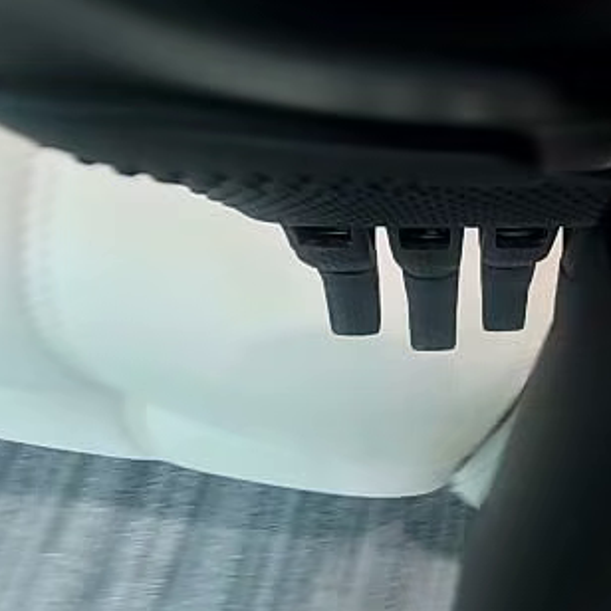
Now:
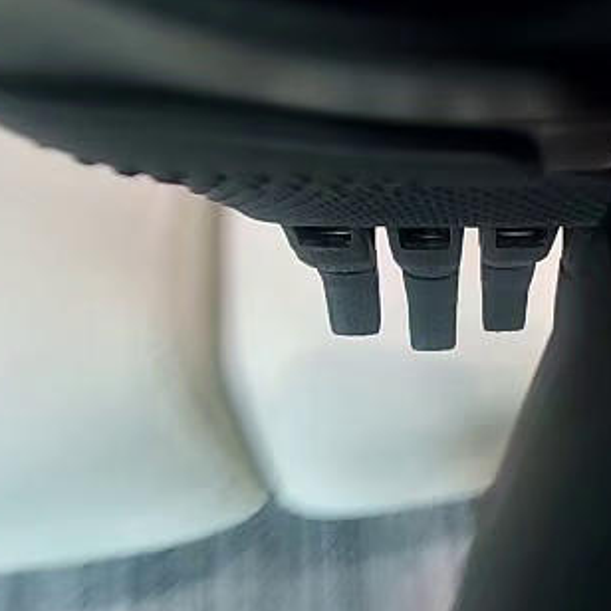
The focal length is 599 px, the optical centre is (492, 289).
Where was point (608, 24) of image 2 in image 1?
on the gripper
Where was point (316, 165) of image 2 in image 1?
on the gripper
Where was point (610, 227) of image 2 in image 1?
on the gripper
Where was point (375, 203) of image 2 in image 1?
on the gripper
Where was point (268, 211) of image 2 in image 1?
on the gripper
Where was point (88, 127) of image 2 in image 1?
on the gripper
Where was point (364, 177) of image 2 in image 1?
on the gripper
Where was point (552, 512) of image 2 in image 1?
on the gripper
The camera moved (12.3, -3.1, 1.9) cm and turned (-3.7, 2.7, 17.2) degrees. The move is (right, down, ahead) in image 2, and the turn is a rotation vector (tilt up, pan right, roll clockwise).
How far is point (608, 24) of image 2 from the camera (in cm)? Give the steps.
Match in image 1: it moves with the camera, so can't triangulate
Depth ≈ 4.9 cm
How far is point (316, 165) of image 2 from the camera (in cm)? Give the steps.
Match in image 1: it moves with the camera, so can't triangulate
Depth ≈ 6.4 cm
